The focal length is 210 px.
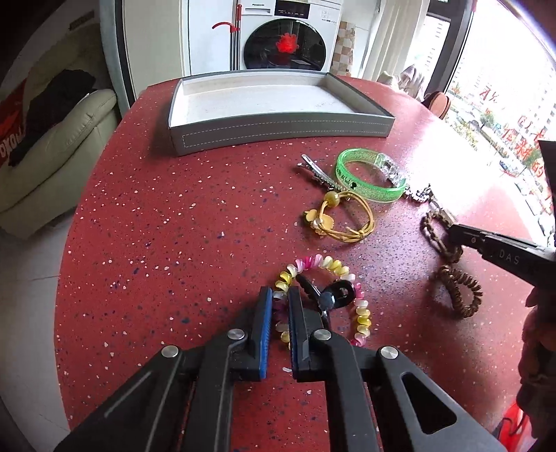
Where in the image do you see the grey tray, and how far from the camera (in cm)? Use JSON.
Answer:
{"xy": [278, 129], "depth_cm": 21.1}

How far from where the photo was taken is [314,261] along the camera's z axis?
0.138 m

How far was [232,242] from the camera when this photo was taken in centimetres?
15.1

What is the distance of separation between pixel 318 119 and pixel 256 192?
119 millimetres

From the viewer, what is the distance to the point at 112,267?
131mm

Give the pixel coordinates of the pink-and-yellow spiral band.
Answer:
[333,266]

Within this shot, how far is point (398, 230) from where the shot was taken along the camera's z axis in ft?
0.565

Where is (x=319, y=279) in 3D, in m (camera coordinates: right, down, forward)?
(0.026, 0.028, 0.141)

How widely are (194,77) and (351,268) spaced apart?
381mm

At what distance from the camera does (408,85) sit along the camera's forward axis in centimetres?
67.5

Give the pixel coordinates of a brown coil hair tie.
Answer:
(458, 292)

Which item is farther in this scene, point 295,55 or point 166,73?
point 295,55

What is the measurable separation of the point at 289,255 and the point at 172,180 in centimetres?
13.2

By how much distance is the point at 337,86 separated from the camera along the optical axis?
0.324 meters

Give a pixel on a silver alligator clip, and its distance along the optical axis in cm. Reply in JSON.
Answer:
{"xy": [314, 172], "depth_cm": 18.7}

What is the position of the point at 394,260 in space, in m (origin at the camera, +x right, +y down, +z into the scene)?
(0.092, 0.019, 0.155)

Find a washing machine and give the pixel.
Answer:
(285, 38)

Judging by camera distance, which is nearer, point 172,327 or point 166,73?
point 172,327

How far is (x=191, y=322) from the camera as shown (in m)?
0.119

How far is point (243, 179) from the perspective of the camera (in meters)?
0.185

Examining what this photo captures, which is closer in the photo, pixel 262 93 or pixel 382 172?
pixel 382 172

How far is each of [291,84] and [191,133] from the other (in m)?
0.275
